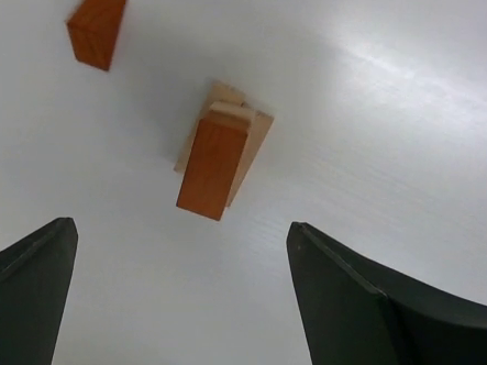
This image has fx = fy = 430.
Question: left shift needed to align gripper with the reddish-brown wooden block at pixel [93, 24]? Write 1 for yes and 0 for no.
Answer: 1

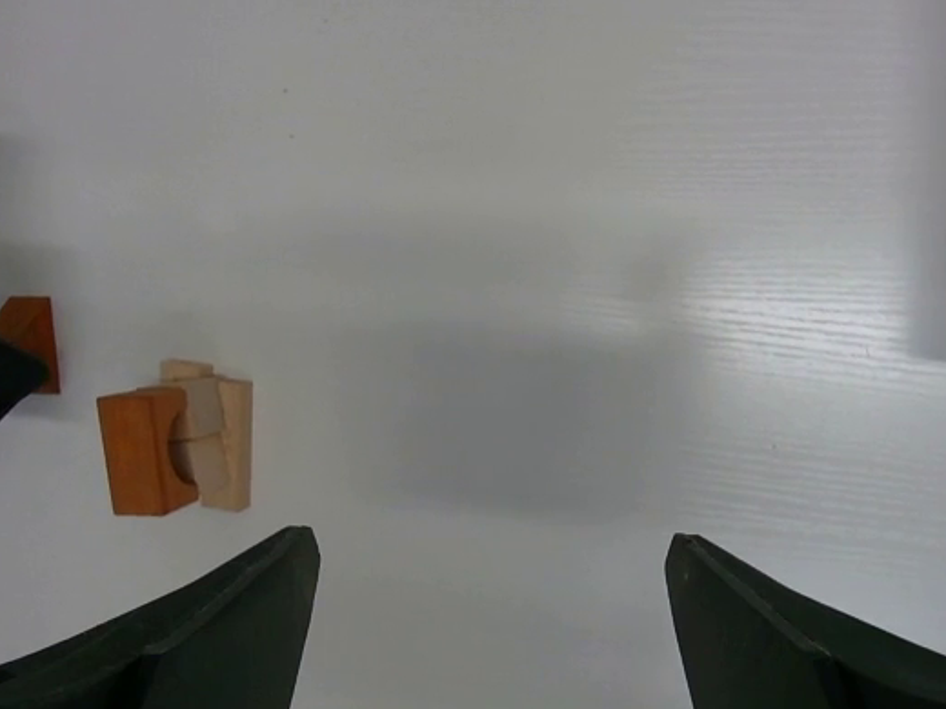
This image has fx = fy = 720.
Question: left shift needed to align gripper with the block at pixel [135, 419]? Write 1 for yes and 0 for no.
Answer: 1

